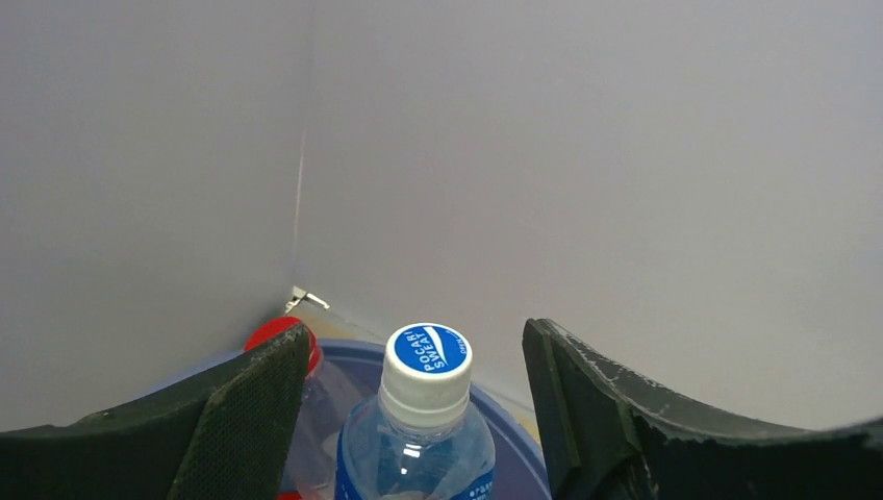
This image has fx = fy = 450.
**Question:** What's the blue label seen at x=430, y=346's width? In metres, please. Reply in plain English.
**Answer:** To fit around the blue label seen at x=430, y=346, the fingers should spread 0.025 metres.

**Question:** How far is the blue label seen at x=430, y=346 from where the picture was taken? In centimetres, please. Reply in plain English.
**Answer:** Relative to the camera, the blue label seen at x=430, y=346 sits at a depth of 15.2 centimetres.

